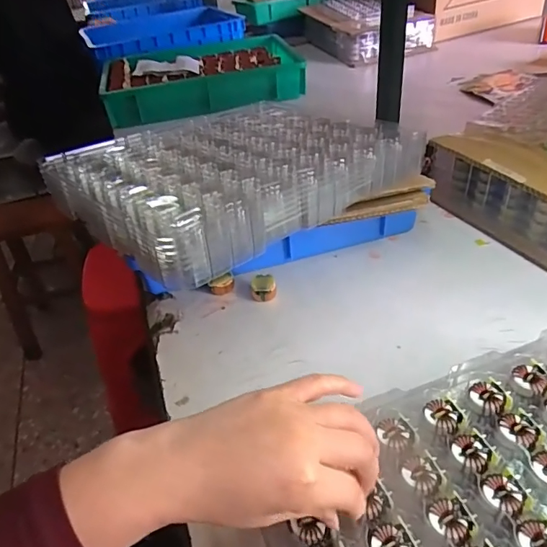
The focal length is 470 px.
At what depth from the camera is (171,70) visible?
1.10m

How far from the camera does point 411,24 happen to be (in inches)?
46.98

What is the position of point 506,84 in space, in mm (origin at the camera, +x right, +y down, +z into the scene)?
(468, -380, 944)

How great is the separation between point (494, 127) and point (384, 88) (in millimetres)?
152

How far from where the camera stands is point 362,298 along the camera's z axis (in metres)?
0.53

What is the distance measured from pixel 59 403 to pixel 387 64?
134.3 cm

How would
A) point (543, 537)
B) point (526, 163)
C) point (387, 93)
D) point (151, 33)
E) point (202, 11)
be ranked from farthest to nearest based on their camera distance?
point (202, 11) → point (151, 33) → point (387, 93) → point (526, 163) → point (543, 537)

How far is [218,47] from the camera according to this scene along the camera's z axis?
1.23 metres

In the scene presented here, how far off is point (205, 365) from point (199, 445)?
0.23 metres

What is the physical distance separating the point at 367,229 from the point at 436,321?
15.1 centimetres

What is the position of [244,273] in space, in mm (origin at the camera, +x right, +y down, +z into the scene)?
(-34, 0, 550)

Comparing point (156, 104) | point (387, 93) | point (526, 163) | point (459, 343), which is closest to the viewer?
point (459, 343)

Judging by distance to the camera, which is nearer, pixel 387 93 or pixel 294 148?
pixel 294 148

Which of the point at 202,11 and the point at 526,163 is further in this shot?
the point at 202,11

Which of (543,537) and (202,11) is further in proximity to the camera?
(202,11)

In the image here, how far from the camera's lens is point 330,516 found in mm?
269

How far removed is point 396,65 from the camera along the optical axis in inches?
24.44

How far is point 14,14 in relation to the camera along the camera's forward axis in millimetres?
1252

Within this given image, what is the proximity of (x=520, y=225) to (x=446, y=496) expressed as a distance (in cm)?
37.9

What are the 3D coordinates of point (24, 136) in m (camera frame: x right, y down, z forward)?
(-0.825, -0.453, 1.556)

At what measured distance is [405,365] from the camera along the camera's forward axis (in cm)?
44.7

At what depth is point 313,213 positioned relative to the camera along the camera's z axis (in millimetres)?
396

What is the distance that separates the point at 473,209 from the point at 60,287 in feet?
5.10
